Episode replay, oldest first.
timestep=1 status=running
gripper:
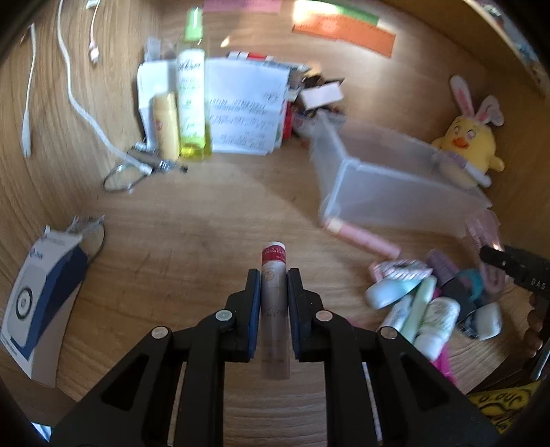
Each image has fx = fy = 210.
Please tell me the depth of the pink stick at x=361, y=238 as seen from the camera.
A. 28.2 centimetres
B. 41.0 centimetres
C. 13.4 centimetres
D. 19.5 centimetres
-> D
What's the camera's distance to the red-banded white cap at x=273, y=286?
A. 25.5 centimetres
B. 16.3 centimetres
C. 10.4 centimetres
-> C
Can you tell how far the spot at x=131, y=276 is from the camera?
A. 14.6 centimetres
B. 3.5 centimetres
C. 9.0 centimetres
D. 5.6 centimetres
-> A
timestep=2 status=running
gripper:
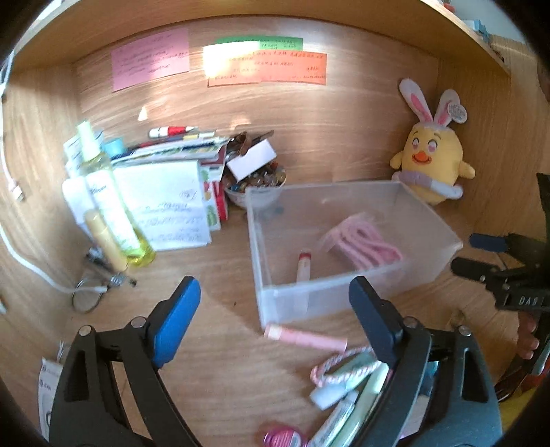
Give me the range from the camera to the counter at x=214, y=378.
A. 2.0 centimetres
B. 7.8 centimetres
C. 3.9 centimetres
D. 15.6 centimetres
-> D
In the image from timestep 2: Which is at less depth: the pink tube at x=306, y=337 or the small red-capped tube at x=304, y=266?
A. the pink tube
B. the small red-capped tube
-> A
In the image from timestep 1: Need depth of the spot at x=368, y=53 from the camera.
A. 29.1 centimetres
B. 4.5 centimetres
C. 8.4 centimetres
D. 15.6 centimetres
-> A
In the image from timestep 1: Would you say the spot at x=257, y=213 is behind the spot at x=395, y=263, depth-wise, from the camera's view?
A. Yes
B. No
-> A
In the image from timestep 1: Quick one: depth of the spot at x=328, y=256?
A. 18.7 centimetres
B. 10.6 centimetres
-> A
